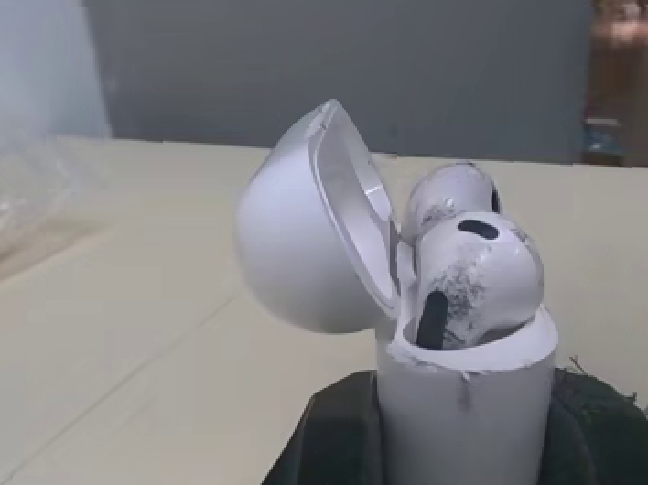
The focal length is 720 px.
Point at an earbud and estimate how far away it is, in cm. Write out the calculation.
Location: (476, 264)
Opposite edges: (479, 213), (479, 344)
Size in pixels = 344 - 213 = 131 px
Actual size ≈ 1.4 cm
Distance from the camera = focal length * actual size / size in pixels = 720 * 1.4 / 131 = 7.7 cm
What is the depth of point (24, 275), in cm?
43.8
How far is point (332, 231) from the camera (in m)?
0.07
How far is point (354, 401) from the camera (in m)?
0.08
